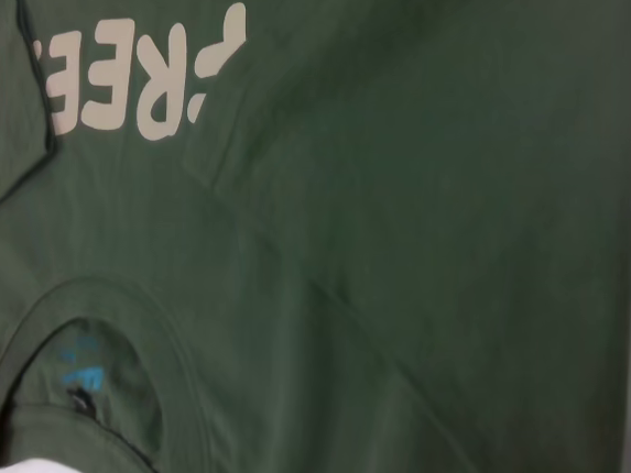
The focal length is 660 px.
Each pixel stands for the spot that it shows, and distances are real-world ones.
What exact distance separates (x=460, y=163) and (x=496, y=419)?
7.9cm

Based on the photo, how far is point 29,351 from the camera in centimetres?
35.2

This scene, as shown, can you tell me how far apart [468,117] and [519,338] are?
0.228 feet

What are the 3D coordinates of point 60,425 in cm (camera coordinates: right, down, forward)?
(-12.7, 9.4, 33.2)

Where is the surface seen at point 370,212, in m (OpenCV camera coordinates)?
(0.019, -0.008, 0.230)

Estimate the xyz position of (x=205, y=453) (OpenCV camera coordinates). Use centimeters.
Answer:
(-4.5, 8.8, 27.0)

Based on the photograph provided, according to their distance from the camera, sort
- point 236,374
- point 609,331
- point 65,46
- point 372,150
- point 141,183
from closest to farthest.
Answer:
1. point 609,331
2. point 372,150
3. point 236,374
4. point 141,183
5. point 65,46

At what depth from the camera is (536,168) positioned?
0.196 metres

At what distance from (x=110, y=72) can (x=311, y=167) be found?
0.138m

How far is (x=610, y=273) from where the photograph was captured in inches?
7.19

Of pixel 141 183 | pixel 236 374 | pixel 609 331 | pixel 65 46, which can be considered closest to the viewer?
pixel 609 331

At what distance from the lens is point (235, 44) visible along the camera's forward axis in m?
0.277

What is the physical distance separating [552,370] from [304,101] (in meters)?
0.129

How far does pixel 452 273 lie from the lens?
20.9 cm

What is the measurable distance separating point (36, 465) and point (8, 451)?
2.7cm

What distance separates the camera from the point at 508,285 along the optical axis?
0.650 ft

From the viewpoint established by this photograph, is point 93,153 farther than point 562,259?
Yes

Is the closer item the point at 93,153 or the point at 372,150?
the point at 372,150

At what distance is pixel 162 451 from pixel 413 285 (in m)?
0.141

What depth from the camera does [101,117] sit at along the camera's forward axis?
0.330 metres

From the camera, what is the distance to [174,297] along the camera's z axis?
28.9 centimetres

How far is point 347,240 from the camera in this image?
0.770 feet
